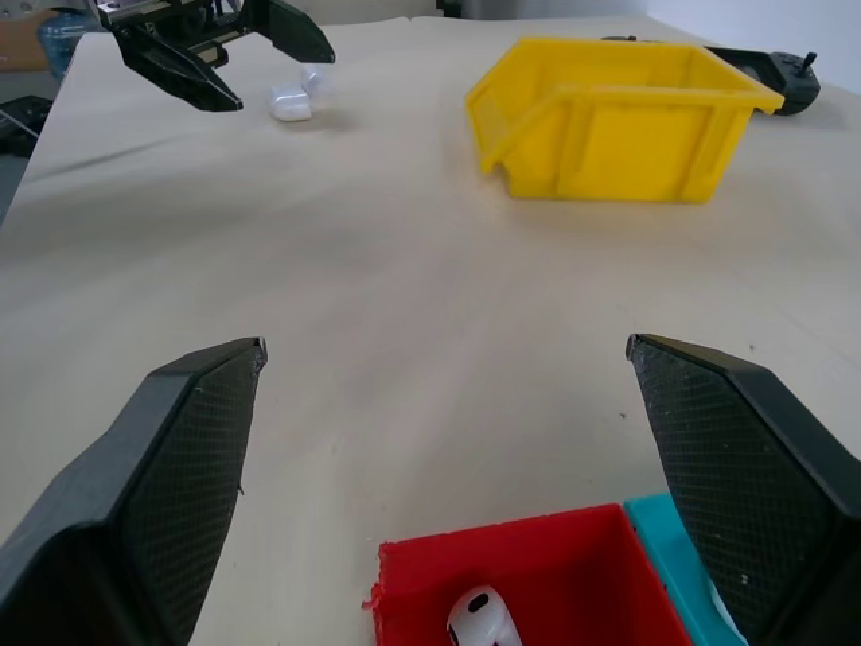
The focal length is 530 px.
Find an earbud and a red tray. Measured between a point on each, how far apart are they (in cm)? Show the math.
Earbud: pixel (479, 619), depth ≈ 13.9 cm
Red tray: pixel (540, 575), depth ≈ 15.9 cm
Difference across the image ≈ 2.0 cm
Depth difference = 15.9 - 13.9 = 2.0 cm
Total distance = √(difference across the image² + depth difference²) = √(2.0² + 2.0²) = 2.8 cm
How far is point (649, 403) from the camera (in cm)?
9.7
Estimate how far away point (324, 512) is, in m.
0.180
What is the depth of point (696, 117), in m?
0.314
